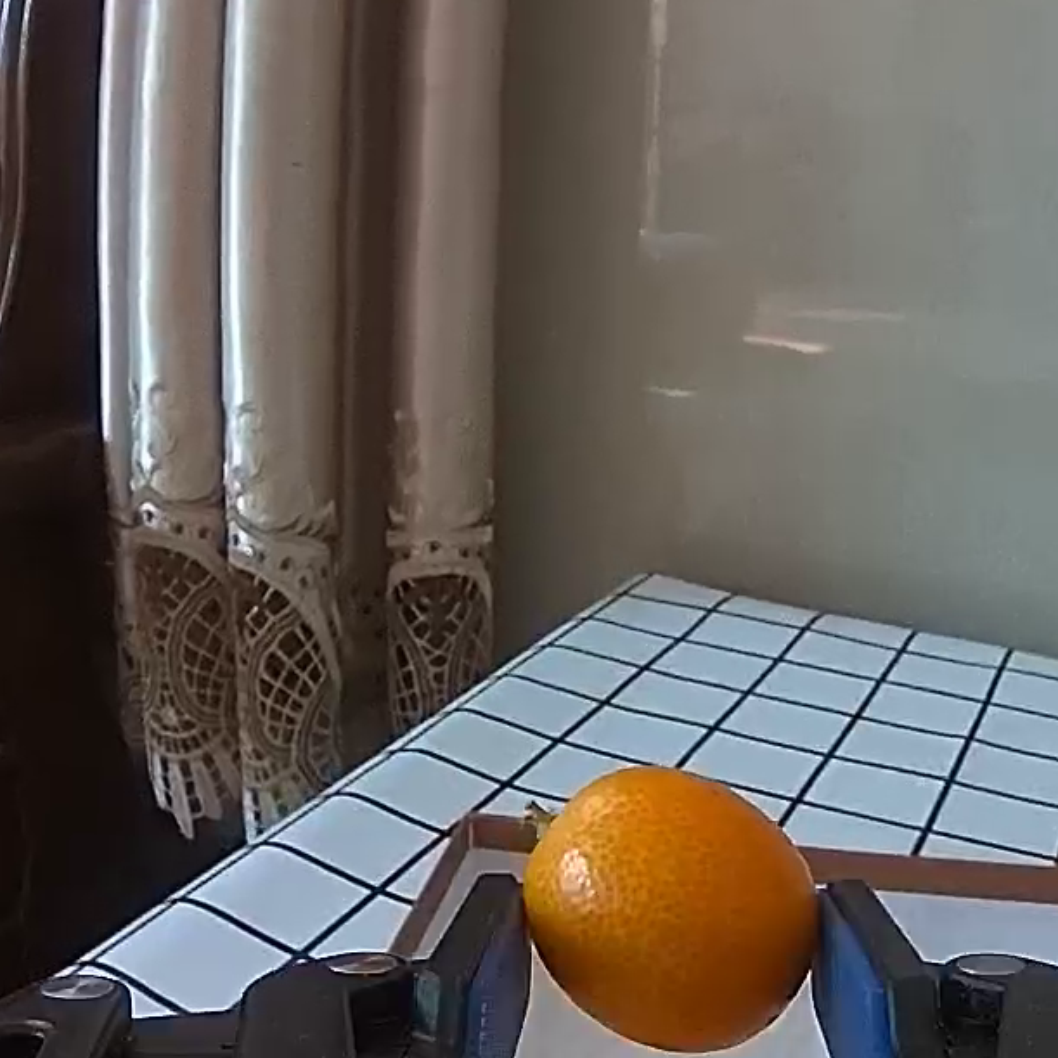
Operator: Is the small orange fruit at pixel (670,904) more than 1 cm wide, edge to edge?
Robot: Yes.
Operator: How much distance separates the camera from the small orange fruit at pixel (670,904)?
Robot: The small orange fruit at pixel (670,904) sits about 13.4 cm away.
